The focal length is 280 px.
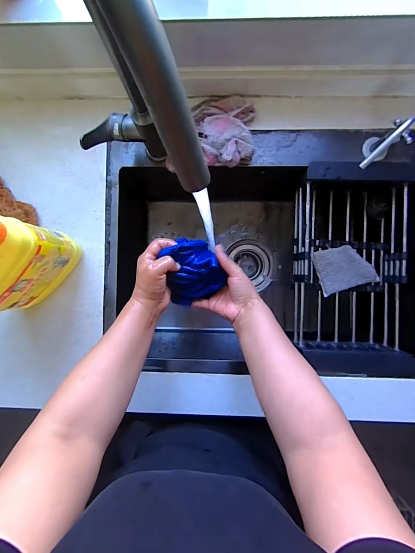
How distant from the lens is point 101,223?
50.0 centimetres

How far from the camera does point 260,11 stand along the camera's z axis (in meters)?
0.375

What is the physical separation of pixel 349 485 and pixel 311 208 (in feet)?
1.557

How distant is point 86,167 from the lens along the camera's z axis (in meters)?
0.504

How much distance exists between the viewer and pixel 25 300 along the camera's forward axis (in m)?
0.426

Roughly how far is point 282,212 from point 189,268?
493 millimetres

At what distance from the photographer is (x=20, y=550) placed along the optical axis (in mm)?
185

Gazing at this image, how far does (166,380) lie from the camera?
50.9 cm

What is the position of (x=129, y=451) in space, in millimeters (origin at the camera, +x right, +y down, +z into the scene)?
(-109, 242, 391)

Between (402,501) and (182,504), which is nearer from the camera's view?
(182,504)

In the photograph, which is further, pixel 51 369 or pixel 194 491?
pixel 51 369

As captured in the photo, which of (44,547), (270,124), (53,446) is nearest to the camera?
(44,547)

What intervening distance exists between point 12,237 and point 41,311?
224 millimetres

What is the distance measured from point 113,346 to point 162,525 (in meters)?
0.199

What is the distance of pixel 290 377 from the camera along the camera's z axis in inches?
14.62

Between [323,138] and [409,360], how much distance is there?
17.38 inches

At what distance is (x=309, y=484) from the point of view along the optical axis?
30.8cm

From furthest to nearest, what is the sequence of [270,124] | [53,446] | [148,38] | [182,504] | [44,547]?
[270,124] > [53,446] > [182,504] > [44,547] > [148,38]

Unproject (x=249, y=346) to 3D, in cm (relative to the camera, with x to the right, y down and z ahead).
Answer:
(6.1, 10.3, 42.1)

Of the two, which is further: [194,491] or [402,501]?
[402,501]

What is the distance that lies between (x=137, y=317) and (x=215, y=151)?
12.36 inches

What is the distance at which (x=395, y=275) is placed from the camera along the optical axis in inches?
22.20

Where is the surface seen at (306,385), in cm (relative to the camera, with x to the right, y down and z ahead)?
(12.3, 13.6, 36.4)
